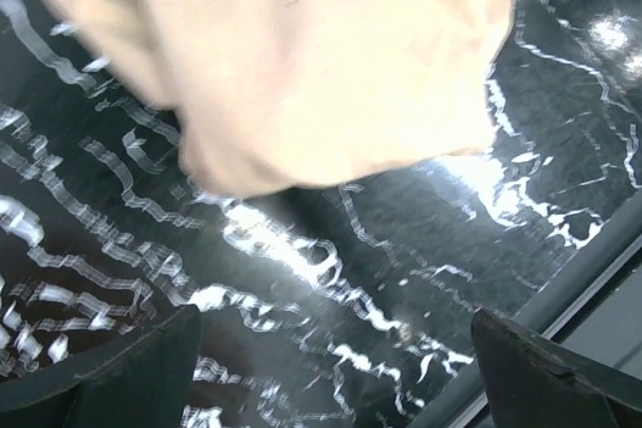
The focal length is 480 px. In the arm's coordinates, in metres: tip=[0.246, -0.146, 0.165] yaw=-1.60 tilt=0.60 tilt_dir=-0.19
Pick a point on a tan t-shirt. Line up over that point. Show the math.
Tan t-shirt: at (307, 73)
Where the gripper would land: (311, 221)
Error right in the image ≈ -0.004 m
Error up in the image ≈ 0.082 m
Image right, in the arm's axes = (cos(yaw), sin(yaw)) = (cos(-1.60), sin(-1.60)) = (-0.029, -1.000)
Image up, in the arm's axes = (-sin(yaw), cos(yaw)) = (1.000, -0.029)
Move = error right · image right + error up · image up = -0.004 · (-0.029, -1.000) + 0.082 · (1.000, -0.029) = (0.082, 0.002) m
Goal = tip + move = (0.246, -0.146) + (0.082, 0.002) = (0.328, -0.144) m
Distance to move = √(0.082² + 0.002²) = 0.082 m
Lined up before moving (within 0.02 m)? 0.082 ≥ 0.02, so no
